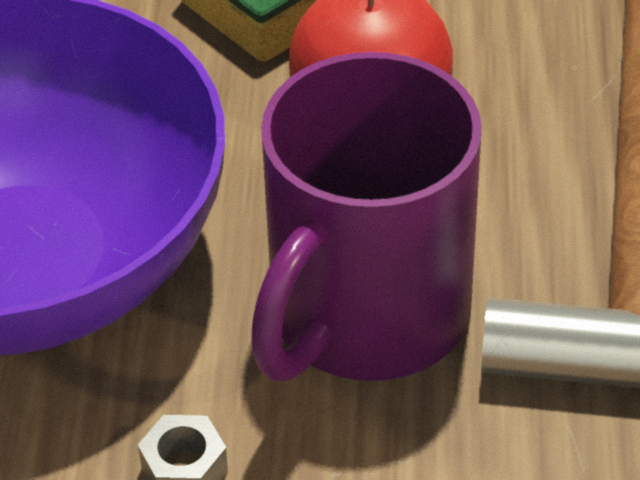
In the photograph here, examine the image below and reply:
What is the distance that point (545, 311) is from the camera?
66.6cm

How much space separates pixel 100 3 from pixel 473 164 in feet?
0.582

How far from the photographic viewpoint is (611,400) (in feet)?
2.208

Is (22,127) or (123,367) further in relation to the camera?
(22,127)

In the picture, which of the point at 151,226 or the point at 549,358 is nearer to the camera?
the point at 549,358

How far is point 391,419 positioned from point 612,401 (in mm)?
77

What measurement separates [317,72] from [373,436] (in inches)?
4.97

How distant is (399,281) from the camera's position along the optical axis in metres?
0.643

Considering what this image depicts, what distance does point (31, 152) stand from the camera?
75.0cm

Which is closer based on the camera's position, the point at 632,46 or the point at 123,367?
the point at 123,367

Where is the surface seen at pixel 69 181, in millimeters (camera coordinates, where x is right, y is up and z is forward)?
(-96, 22, 743)

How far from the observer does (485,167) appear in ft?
2.462

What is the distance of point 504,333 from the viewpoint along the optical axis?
663 millimetres

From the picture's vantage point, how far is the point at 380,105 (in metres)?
0.678

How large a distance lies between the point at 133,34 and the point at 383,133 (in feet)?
0.355

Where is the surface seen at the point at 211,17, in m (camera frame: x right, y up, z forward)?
(-0.045, 0.093, 0.804)

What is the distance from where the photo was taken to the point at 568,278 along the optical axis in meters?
0.711

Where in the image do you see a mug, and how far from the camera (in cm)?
(363, 253), 63.1 cm
